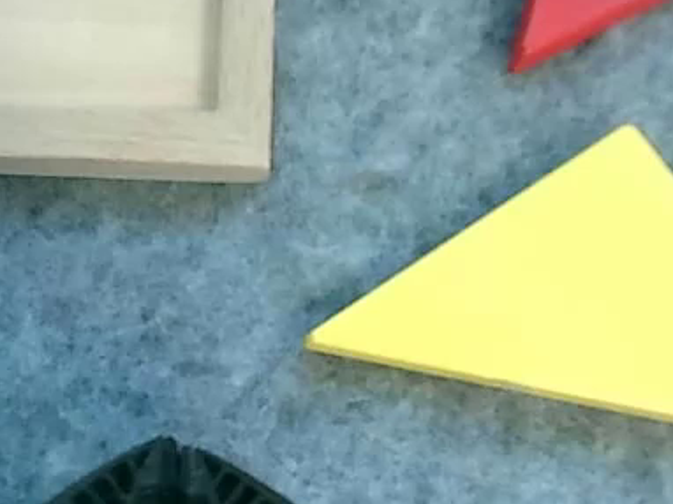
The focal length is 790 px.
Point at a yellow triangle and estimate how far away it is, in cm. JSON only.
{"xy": [571, 302], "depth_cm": 13.7}
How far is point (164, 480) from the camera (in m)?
0.114
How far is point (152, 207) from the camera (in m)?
0.146
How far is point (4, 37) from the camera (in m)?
0.151
